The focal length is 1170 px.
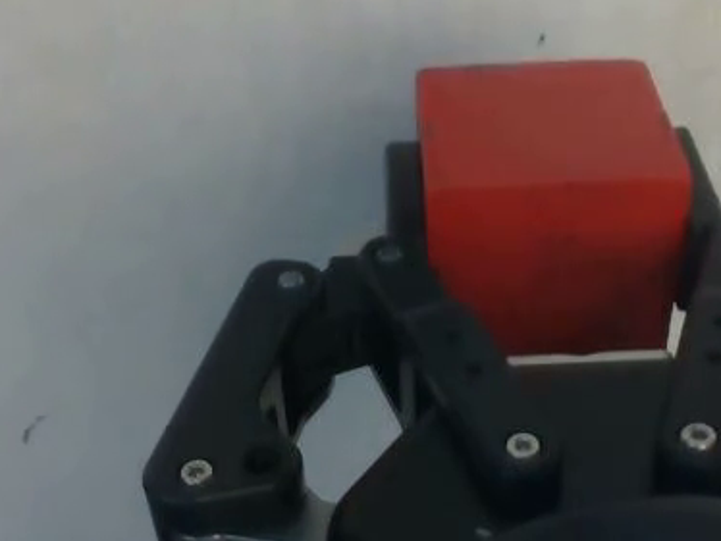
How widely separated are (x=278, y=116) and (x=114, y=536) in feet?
0.63

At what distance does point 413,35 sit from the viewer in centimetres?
33.2

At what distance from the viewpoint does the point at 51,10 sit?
0.33 m

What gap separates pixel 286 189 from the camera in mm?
360

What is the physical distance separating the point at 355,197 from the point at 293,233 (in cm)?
2.4

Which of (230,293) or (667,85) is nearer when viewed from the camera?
(667,85)

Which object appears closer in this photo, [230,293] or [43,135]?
[43,135]

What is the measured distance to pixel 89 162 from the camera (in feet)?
1.17

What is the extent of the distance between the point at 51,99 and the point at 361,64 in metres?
0.09

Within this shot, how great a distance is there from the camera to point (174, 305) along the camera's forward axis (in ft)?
1.26

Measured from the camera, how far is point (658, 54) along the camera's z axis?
1.099ft

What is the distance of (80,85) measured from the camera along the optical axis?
34.1 cm

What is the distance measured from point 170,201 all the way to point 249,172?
0.03 metres

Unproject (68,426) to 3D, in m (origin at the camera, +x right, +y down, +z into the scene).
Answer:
(-0.103, 0.055, 0.416)

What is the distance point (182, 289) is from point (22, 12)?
0.10 meters

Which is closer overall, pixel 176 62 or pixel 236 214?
pixel 176 62

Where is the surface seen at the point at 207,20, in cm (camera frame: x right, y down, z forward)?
(-4.2, -6.8, 33.0)

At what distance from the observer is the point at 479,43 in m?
0.33

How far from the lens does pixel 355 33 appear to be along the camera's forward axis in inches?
13.04

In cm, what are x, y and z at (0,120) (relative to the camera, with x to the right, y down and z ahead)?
(-10.3, -4.3, 34.7)

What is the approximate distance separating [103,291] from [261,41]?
10.2cm
